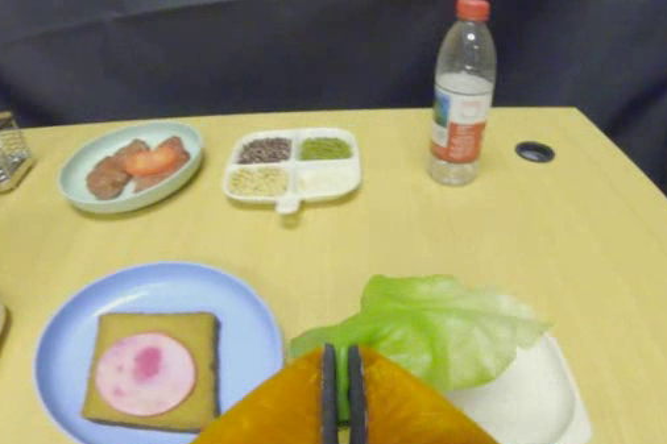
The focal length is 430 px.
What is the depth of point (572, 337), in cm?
28.8
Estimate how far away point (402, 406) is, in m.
0.100
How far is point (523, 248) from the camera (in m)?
0.391
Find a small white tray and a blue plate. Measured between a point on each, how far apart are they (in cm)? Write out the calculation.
Small white tray: pixel (322, 179), depth: about 48.9 cm
Blue plate: pixel (157, 287), depth: about 33.0 cm
Offset across the image: about 17.1 cm
Depth offset = 48.9 - 33.0 = 15.9 cm
Distance = sqrt(offset across the image^2 + depth offset^2) = sqrt(17.1^2 + 15.9^2) = 23.3 cm
